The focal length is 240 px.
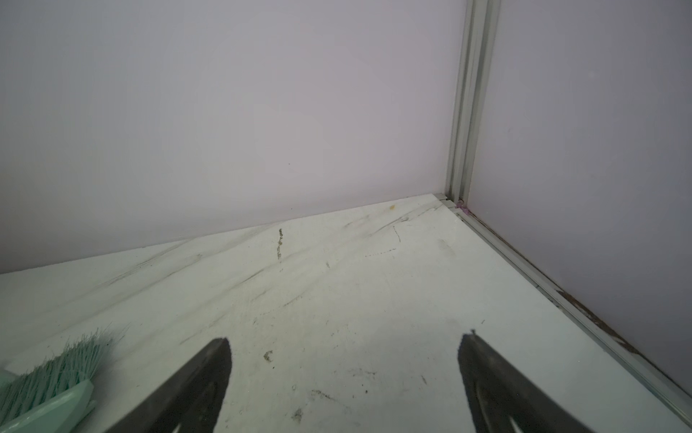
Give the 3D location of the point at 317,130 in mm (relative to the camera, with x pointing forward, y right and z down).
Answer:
(393, -38, -119)

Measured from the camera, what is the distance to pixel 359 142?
414 millimetres

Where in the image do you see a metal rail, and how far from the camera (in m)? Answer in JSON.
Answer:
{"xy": [561, 300], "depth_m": 0.259}

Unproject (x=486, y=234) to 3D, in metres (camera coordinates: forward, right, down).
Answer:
(0.359, 0.213, 0.035)

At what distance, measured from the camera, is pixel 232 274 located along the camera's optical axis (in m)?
0.318

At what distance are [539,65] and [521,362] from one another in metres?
0.309

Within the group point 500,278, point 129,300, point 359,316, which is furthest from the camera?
point 129,300

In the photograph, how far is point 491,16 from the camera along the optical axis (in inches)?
13.21

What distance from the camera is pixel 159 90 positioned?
33.2 cm

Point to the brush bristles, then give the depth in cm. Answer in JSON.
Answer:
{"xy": [56, 371], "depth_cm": 21.3}

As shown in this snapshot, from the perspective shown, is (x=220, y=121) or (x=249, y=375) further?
(x=220, y=121)

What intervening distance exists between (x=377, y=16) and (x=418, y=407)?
0.421 metres

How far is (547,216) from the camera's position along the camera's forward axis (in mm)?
316

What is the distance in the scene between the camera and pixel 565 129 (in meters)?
0.278

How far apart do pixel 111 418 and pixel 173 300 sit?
112 millimetres

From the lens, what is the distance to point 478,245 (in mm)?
322

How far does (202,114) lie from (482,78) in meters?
0.420

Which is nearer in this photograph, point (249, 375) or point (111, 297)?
point (249, 375)

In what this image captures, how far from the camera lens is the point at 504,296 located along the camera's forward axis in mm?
253
